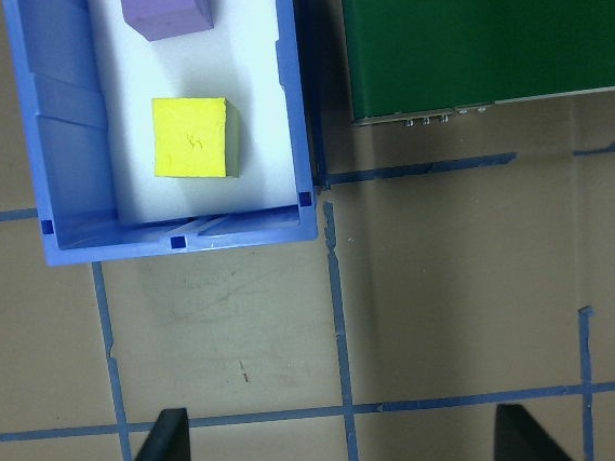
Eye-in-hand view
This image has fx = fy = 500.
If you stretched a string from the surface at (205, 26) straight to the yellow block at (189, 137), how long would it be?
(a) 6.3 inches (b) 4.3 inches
b
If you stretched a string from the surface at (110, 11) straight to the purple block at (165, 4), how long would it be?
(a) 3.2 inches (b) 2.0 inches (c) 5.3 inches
a
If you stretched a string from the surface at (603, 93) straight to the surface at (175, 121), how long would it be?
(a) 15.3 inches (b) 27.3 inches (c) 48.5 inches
a
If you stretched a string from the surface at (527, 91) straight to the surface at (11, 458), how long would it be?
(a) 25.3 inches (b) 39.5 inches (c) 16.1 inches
a
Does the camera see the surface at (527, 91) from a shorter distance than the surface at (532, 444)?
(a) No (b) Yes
a
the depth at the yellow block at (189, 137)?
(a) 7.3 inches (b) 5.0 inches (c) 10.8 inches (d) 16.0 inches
d
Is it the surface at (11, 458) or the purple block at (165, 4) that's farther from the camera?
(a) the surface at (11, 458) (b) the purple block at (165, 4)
a
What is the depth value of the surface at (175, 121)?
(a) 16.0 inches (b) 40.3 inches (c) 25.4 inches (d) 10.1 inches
a
